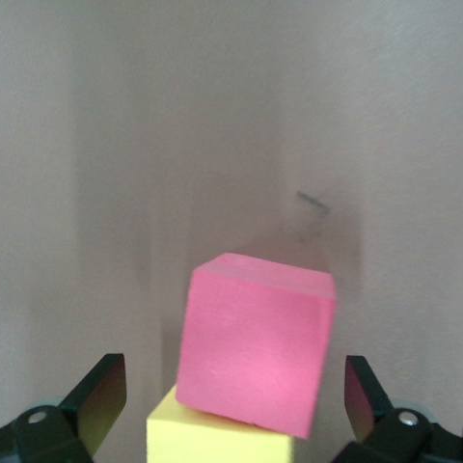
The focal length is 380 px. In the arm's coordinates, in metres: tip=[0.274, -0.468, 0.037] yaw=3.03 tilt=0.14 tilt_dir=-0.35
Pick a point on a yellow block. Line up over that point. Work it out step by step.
Yellow block: pixel (185, 434)
Spot straight below the gripper: (235, 376)
Offset right in the picture ≈ -0.019 m
Offset up in the picture ≈ -0.019 m
Picture right, in the arm's axes = (cos(yaw), sin(yaw)) = (cos(3.03), sin(3.03)) = (-0.994, 0.111)
Picture up, in the arm's axes = (-sin(yaw), cos(yaw)) = (-0.111, -0.994)
Move = offset right × picture right + offset up × picture up = -0.019 × (-0.994, 0.111) + (-0.019) × (-0.111, -0.994) = (0.021, 0.017) m
Goal = tip + move = (0.274, -0.468) + (0.021, 0.017) = (0.295, -0.451) m
Distance to move = √(0.021² + 0.017²) = 0.027 m
Already lined up (within 0.02 m)? 0.027 ≥ 0.02, so no
